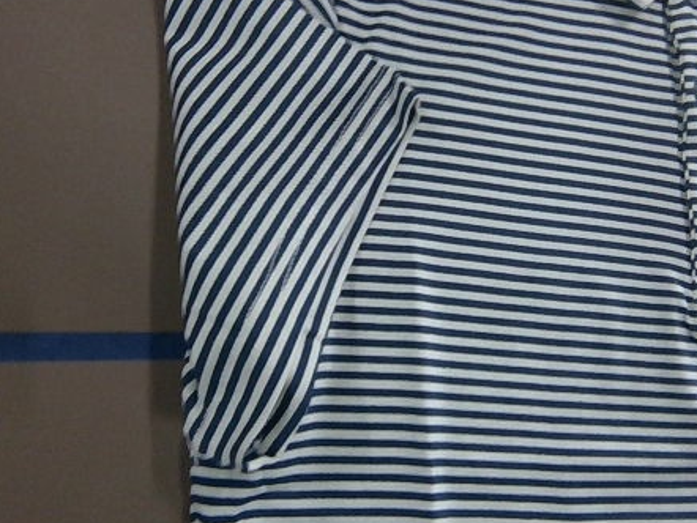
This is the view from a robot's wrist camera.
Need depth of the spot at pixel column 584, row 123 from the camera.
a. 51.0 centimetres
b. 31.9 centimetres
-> b. 31.9 centimetres
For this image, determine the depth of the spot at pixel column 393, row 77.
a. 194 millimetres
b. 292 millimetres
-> b. 292 millimetres
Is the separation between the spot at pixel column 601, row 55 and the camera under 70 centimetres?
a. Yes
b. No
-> a. Yes
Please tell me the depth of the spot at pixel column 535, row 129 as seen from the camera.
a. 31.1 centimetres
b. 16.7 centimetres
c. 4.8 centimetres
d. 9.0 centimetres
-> a. 31.1 centimetres
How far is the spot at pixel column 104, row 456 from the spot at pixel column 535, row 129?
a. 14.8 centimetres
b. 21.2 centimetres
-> b. 21.2 centimetres
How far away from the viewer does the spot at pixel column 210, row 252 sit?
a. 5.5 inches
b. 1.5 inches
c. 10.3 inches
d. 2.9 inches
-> c. 10.3 inches
